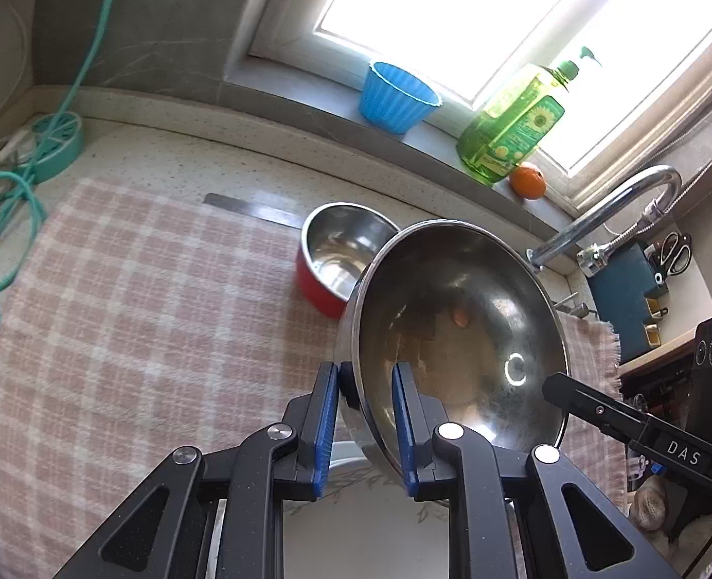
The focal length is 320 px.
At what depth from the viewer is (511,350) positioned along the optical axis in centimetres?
17.8

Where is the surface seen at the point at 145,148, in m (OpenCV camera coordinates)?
(-0.268, -0.177, 0.307)

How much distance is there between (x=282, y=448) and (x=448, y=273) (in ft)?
0.43

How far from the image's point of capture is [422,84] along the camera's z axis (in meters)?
0.39

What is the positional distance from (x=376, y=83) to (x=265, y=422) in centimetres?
38.8

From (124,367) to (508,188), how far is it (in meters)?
0.59

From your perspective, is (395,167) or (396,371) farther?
(395,167)

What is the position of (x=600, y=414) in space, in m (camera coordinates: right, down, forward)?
(0.130, 0.067, 0.121)

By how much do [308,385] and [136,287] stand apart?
0.534 feet

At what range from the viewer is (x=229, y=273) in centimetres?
25.8

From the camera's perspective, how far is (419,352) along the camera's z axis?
163 mm

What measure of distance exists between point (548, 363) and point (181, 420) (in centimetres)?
24.9

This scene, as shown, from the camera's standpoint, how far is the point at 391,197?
0.46 metres

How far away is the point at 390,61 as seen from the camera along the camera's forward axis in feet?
1.31

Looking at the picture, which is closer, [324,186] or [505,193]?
[324,186]

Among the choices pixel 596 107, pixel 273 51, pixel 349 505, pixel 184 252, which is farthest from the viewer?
pixel 596 107

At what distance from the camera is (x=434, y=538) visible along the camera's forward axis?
191mm

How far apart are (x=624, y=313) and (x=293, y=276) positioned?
0.69 meters

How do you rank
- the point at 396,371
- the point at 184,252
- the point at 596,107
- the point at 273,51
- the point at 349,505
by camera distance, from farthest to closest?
1. the point at 596,107
2. the point at 273,51
3. the point at 184,252
4. the point at 349,505
5. the point at 396,371

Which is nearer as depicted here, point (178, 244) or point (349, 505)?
point (349, 505)

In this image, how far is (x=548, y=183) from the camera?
0.61 metres

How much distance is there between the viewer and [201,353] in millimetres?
217

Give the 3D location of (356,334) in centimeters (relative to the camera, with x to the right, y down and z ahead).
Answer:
(0.0, 1.6, 11.2)
